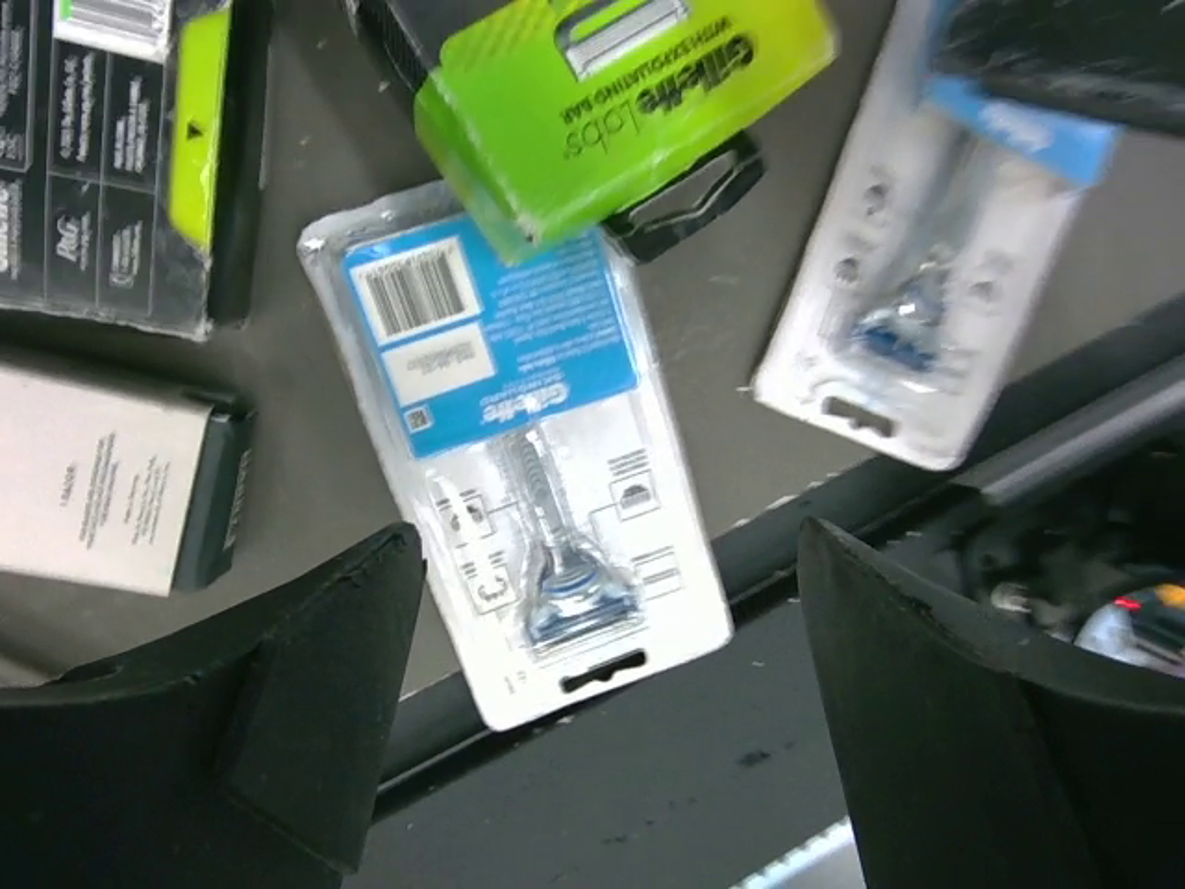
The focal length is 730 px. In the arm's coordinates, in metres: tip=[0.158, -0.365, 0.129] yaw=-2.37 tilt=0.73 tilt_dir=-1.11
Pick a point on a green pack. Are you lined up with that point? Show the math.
Green pack: pixel (561, 112)
Spot straight below the gripper: (527, 444)
Error right in the picture ~ 0.002 m
Error up in the picture ~ 0.095 m
Picture right, in the arm's axes = (cos(yaw), sin(yaw)) = (cos(-2.37), sin(-2.37)) = (-0.717, -0.697)
Picture up, in the arm's axes = (-sin(yaw), cos(yaw)) = (0.697, -0.717)
Move = error right * picture right + error up * picture up = 0.002 * (-0.717, -0.697) + 0.095 * (0.697, -0.717) = (0.065, -0.070) m
Goal = tip + move = (0.158, -0.365) + (0.065, -0.070) = (0.223, -0.435) m
Length of the move = sqrt(0.065**2 + (-0.070)**2) = 0.096 m
Lined up (within 0.02 m)? 0.096 >= 0.02, so no
